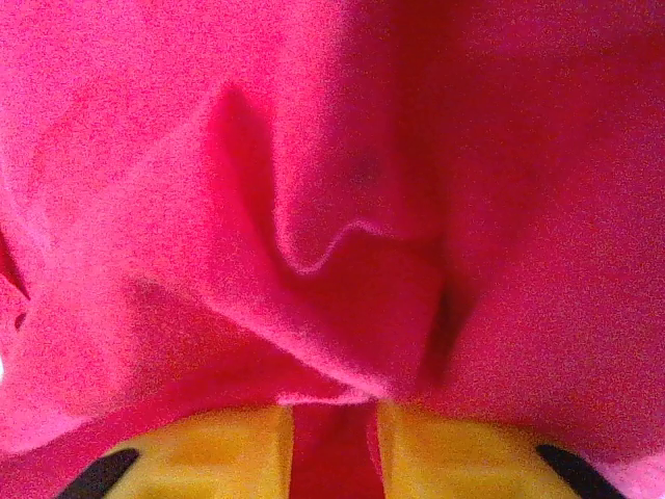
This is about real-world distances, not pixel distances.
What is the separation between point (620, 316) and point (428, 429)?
0.161ft

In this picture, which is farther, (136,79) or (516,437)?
(136,79)

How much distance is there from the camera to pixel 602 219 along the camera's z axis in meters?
0.088

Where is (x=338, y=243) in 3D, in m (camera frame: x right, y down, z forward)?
(0.003, -0.002, 0.104)

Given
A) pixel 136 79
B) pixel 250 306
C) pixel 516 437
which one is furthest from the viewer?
pixel 136 79

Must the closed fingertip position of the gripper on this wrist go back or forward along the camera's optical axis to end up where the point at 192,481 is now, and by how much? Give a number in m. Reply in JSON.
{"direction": "back", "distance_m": 0.034}

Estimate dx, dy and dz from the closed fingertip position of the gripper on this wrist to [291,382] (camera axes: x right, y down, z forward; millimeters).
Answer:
(-10, -5, 0)

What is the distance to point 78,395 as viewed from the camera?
0.333 ft

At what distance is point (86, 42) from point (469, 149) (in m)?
0.179

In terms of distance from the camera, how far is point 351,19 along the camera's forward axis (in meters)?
0.104

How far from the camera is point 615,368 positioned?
0.083m

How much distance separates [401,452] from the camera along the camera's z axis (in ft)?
0.223

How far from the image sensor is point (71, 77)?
0.194 metres

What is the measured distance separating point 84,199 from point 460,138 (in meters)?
0.185

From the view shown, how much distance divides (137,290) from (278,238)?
35mm

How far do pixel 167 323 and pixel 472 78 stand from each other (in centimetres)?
9.8

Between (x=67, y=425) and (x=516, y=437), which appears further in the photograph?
(x=67, y=425)

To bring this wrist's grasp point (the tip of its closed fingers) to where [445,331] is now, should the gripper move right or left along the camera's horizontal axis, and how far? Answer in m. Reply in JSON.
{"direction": "right", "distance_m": 0.026}

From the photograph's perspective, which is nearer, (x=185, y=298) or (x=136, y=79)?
(x=185, y=298)

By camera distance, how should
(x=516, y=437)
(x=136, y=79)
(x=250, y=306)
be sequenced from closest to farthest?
(x=516, y=437)
(x=250, y=306)
(x=136, y=79)

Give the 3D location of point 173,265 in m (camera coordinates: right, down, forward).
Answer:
(-0.036, 0.003, 0.094)

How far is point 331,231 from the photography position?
104mm

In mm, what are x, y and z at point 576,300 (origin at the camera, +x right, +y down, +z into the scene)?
(53, 11, 86)

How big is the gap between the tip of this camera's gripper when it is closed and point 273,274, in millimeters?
33

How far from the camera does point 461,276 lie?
3.91 inches

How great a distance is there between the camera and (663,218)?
85mm

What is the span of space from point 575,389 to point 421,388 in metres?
0.031
